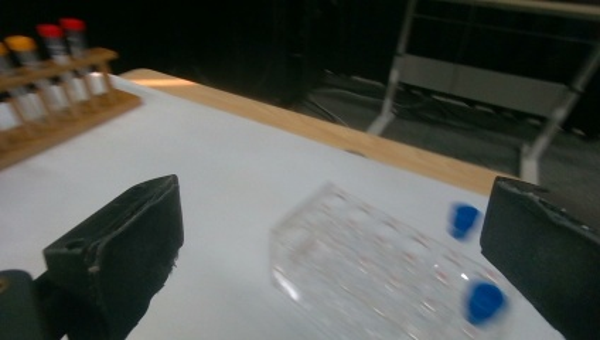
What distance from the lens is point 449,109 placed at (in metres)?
1.97

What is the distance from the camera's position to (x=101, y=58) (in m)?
0.47

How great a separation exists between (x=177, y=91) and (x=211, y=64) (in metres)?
1.13

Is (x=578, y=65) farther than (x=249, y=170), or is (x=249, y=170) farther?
(x=578, y=65)

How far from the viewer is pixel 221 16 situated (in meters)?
1.49

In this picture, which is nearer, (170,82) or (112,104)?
(112,104)

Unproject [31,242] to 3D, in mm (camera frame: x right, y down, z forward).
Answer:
(-259, 71, 296)

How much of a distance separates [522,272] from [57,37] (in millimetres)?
559

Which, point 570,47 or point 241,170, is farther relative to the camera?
point 570,47

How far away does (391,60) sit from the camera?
2093mm

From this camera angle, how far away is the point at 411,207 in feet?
1.17

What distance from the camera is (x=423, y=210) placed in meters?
0.35

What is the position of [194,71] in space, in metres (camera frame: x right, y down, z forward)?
(-0.579, -0.540, 1.694)

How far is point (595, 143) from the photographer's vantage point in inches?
67.29

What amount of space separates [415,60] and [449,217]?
4.766 feet

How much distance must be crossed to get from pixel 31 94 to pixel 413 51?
182.7cm

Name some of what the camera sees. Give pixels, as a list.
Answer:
- clear rack (368, 276)

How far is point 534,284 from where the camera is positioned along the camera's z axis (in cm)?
7.2
